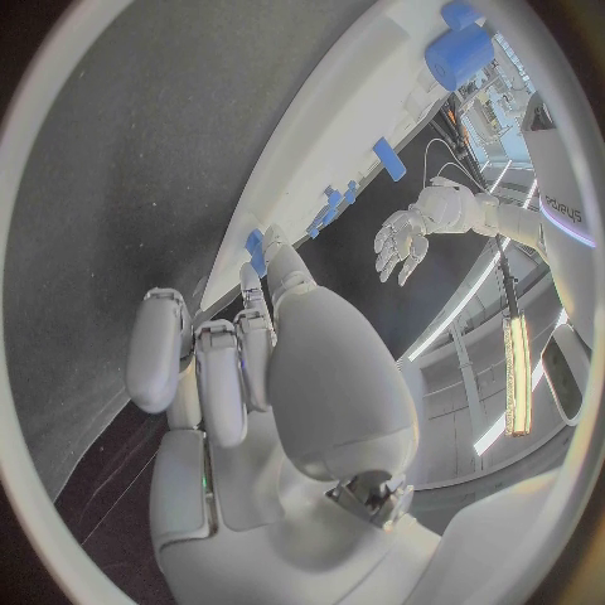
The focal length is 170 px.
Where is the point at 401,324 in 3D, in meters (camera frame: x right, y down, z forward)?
(0.896, 0.153, 1.282)

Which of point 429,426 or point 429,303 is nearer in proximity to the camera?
point 429,303

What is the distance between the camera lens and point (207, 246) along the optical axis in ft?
0.326

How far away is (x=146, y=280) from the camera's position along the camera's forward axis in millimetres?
66

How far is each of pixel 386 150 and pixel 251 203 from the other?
0.132m

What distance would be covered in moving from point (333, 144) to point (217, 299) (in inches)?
7.04

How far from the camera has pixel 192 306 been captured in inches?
5.74

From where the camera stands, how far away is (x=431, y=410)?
206.3 cm

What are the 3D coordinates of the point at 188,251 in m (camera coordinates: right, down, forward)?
(-0.061, -0.023, 0.084)

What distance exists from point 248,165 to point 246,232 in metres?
0.052

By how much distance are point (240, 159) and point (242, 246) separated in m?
0.079

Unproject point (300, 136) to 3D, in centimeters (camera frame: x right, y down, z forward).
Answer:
(0.2, -6.1, 6.5)

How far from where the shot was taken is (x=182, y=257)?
0.083 metres

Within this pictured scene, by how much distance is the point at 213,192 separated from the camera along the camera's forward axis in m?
0.069

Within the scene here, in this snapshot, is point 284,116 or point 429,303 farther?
point 429,303

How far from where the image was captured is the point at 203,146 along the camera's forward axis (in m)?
0.045

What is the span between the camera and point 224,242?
112 millimetres

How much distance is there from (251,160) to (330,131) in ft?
0.132

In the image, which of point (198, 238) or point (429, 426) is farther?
point (429, 426)

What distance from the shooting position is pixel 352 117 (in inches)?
2.45

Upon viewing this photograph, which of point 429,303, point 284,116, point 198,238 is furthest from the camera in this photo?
point 429,303

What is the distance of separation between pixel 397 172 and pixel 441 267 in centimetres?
146.5

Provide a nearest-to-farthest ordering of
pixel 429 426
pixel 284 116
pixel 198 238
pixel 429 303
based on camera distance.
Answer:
pixel 284 116 < pixel 198 238 < pixel 429 303 < pixel 429 426
